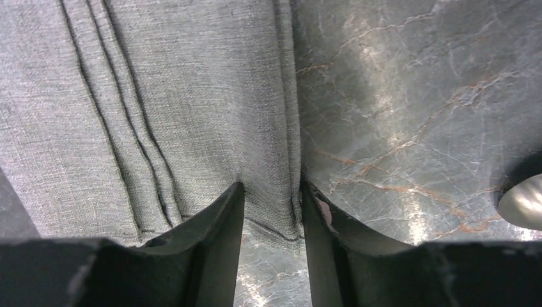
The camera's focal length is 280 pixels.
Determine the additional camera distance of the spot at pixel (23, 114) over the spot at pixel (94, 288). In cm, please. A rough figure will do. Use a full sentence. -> From the camera, the spot at pixel (23, 114) is more distant than the spot at pixel (94, 288) by 10 cm.
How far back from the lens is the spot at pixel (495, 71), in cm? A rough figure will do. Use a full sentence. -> In camera coordinates, the spot at pixel (495, 71) has a depth of 12 cm.
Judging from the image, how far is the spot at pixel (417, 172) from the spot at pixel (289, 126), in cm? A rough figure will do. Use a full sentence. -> The distance from the spot at pixel (417, 172) to the spot at pixel (289, 126) is 7 cm.
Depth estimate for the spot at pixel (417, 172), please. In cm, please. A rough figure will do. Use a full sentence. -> The spot at pixel (417, 172) lies at roughly 14 cm from the camera.
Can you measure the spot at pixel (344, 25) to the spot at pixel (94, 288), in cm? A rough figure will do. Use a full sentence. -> A string stretched from the spot at pixel (344, 25) to the spot at pixel (94, 288) would measure 12 cm.
